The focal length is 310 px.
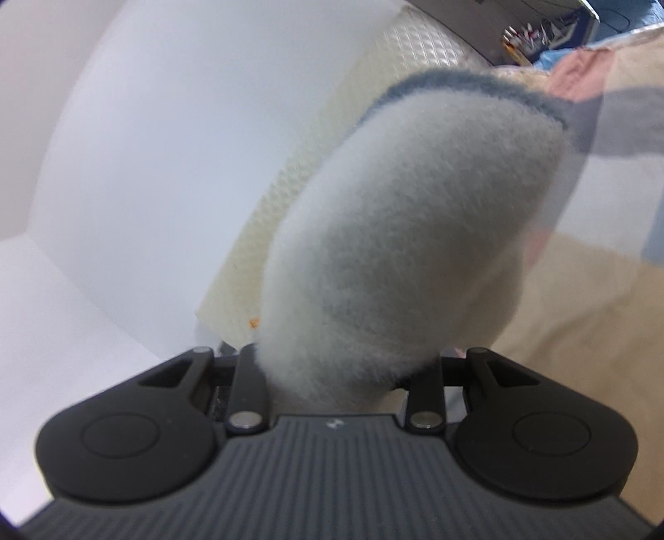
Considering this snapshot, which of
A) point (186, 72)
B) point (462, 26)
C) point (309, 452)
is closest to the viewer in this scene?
point (309, 452)

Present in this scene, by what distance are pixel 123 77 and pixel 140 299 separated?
1.323 metres

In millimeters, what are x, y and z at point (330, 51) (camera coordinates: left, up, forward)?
(39, 988, 1233)

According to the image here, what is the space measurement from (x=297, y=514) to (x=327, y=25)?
1658 mm

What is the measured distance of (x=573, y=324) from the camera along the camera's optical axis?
0.890ft

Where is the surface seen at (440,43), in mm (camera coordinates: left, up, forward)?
(-468, 982, 1105)

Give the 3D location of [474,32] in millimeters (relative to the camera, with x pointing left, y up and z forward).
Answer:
(-671, 1113, 1103)

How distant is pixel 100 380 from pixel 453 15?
8.663 ft

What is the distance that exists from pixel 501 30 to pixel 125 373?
9.132 ft

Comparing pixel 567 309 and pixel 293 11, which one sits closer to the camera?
pixel 567 309

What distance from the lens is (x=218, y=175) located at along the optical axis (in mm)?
1391

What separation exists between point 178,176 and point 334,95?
87.7 centimetres

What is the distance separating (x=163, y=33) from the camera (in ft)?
3.770

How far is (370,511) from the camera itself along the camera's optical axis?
0.035 m

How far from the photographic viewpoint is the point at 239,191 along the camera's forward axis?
4.613 ft

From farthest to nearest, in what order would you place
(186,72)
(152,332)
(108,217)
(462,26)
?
(152,332) → (108,217) → (186,72) → (462,26)

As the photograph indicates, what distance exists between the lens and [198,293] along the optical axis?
153.6cm

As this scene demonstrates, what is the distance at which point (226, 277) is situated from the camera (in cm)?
139.2

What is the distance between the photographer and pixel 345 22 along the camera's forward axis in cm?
118.9

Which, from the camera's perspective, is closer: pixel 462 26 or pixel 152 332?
pixel 462 26

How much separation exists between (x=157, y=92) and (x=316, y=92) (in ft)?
2.854

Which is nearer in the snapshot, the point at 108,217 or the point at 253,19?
the point at 253,19

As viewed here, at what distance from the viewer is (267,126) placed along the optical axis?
4.367ft
